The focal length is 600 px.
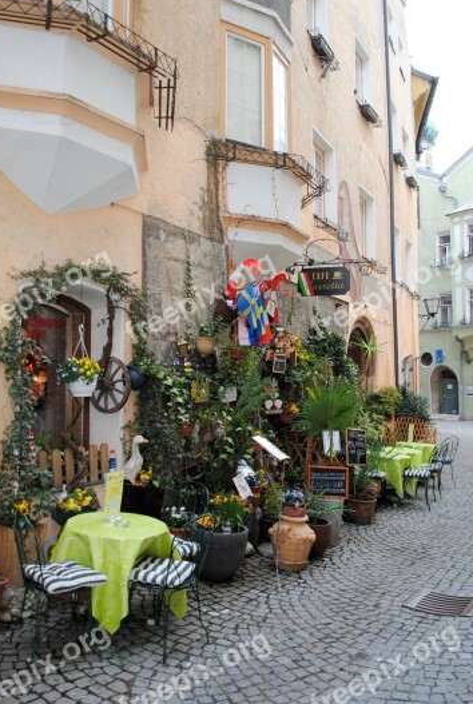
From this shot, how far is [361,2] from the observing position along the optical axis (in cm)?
1533

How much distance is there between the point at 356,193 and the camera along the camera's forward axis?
1438 cm

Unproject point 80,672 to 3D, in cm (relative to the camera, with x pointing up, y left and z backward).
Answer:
(-210, 102, -397)

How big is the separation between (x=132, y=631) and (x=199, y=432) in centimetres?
278

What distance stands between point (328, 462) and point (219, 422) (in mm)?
2165

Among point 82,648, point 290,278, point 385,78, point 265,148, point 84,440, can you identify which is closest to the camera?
point 82,648

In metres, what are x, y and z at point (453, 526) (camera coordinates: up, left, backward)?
(-2.37, -2.95, -8.24)

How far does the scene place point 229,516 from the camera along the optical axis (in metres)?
5.87

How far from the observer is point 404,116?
19782 millimetres

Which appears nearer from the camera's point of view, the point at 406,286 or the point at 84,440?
the point at 84,440

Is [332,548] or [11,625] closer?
[11,625]

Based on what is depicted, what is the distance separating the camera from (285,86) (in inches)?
370

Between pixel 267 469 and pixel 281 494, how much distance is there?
0.86m

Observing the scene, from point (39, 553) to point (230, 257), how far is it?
5.26 m

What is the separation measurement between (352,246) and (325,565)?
9.14 m

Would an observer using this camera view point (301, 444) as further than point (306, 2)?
No

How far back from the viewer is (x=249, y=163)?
8434 millimetres

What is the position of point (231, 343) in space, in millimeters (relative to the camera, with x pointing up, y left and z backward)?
(108, 63, -7984)

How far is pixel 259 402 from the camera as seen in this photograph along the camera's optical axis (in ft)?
24.7

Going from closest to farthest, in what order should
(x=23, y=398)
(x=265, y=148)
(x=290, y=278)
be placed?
(x=23, y=398) < (x=265, y=148) < (x=290, y=278)

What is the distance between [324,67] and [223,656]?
37.2ft

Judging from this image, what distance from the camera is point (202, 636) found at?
4608mm

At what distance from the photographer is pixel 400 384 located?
59.5ft
